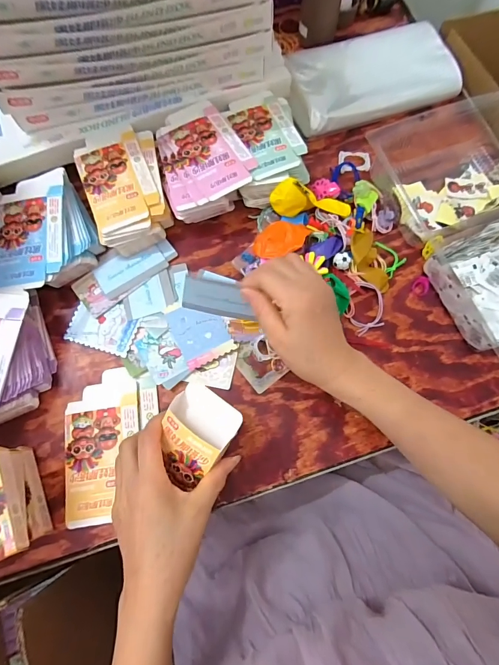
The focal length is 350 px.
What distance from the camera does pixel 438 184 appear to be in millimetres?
504

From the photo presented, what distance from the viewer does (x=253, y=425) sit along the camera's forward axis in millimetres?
403

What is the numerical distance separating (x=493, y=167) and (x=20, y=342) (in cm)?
65.4

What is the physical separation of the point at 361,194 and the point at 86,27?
36.4cm

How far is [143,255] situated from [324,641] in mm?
427

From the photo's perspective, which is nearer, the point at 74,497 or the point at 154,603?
the point at 154,603

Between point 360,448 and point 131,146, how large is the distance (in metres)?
0.471

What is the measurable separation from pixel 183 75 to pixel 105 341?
0.352 meters

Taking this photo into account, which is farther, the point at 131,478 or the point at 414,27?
the point at 414,27

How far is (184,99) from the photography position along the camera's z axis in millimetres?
478

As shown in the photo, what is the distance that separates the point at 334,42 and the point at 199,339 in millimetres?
523

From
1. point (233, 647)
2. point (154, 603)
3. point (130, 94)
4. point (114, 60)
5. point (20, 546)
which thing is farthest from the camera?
point (130, 94)

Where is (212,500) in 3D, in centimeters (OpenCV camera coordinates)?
(-3.4, 15.5, 32.1)

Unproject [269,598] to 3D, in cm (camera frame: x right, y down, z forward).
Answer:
(2.0, 26.6, 34.8)

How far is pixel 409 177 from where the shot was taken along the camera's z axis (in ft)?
1.661

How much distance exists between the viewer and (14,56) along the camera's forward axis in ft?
1.233

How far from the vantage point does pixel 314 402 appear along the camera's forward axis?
0.409 metres

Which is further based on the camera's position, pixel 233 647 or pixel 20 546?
pixel 233 647

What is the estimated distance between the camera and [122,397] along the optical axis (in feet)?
1.334

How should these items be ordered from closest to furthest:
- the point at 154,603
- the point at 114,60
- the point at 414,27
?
the point at 154,603 < the point at 114,60 < the point at 414,27

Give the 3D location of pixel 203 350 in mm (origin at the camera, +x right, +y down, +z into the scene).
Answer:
(-55, 22, 420)

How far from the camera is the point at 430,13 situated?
100.5cm

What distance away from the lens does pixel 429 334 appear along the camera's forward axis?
437 mm
